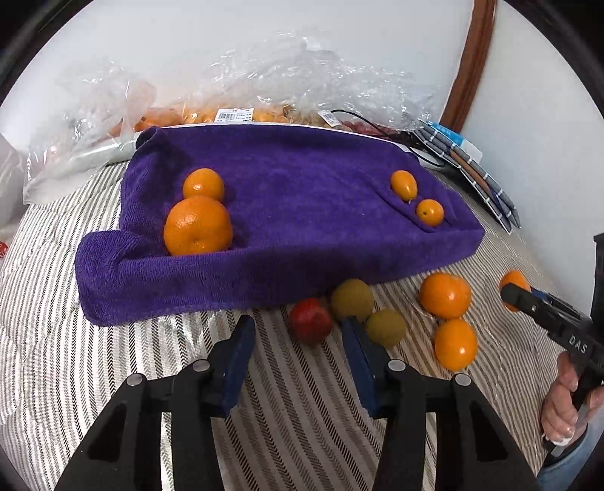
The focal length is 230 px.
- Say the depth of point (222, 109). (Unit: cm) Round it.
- 28 centimeters.
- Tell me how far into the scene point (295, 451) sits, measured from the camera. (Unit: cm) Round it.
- 8 centimeters.
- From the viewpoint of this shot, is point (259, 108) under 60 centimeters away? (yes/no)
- Yes.
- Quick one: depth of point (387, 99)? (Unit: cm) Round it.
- 36 centimeters.
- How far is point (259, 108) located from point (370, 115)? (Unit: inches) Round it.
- 8 inches.
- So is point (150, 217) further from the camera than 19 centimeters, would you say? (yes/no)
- No.
